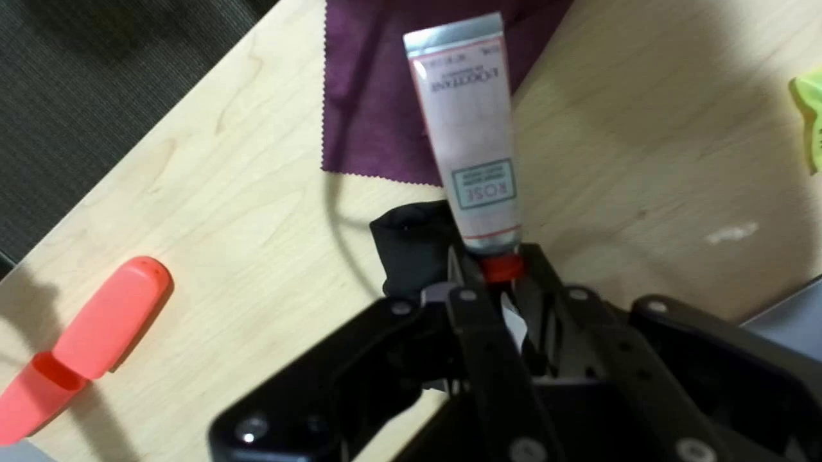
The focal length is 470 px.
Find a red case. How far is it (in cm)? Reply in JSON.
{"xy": [112, 317], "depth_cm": 32.5}
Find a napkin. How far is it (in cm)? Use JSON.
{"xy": [385, 122], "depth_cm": 29.1}
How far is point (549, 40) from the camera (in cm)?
26.5
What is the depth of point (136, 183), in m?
0.315
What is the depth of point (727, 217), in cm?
29.9
